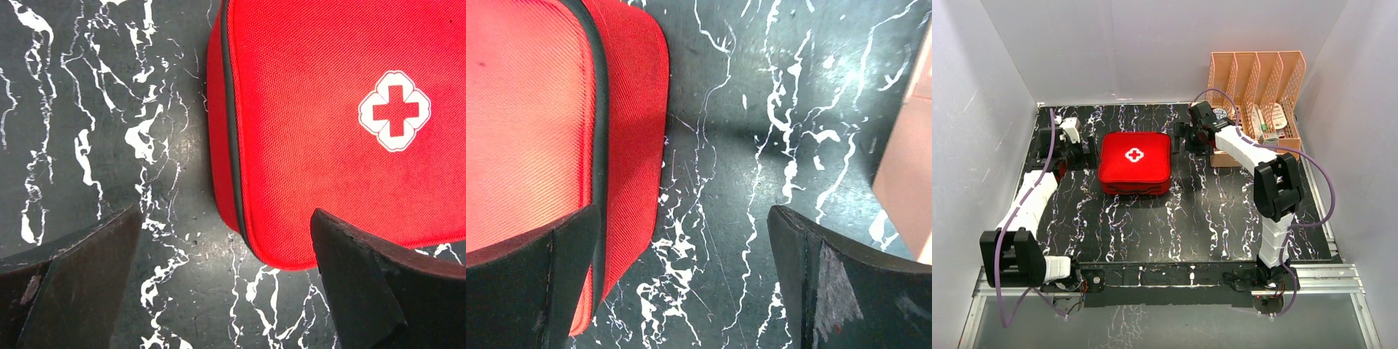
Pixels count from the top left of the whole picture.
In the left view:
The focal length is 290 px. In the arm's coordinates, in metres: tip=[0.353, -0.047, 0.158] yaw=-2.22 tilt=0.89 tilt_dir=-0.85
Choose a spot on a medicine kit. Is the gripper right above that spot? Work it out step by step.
Medicine kit: pixel (313, 145)
Where the gripper would land: (193, 194)
Offset right in the image: about 0.074 m
Offset up in the image: about 0.041 m
Image right, in the arm's axes = (cos(yaw), sin(yaw)) = (cos(-2.22), sin(-2.22)) = (-0.605, -0.797)
Image up, in the arm's axes = (-sin(yaw), cos(yaw)) = (0.797, -0.605)
Move = offset right * image right + offset up * image up = 0.074 * (-0.605, -0.797) + 0.041 * (0.797, -0.605) = (-0.012, -0.084) m
Goal = tip + move = (0.353, -0.047) + (-0.012, -0.084) = (0.341, -0.131) m
Distance to move = sqrt((-0.012)^2 + (-0.084)^2) = 0.085 m
Lined up (within 0.02 m)? 0.085 >= 0.02, so no
